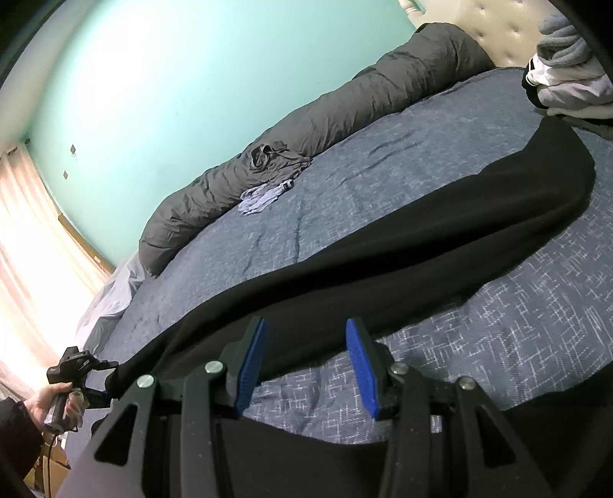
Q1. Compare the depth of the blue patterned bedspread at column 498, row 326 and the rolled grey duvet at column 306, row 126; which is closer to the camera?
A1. The blue patterned bedspread, it seems.

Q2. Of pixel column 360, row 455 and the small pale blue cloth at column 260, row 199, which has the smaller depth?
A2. Pixel column 360, row 455 sits closer.

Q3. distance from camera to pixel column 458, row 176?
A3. Roughly 0.241 meters from the viewpoint.

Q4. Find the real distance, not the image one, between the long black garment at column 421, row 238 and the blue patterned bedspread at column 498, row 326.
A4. They're about 0.096 meters apart.

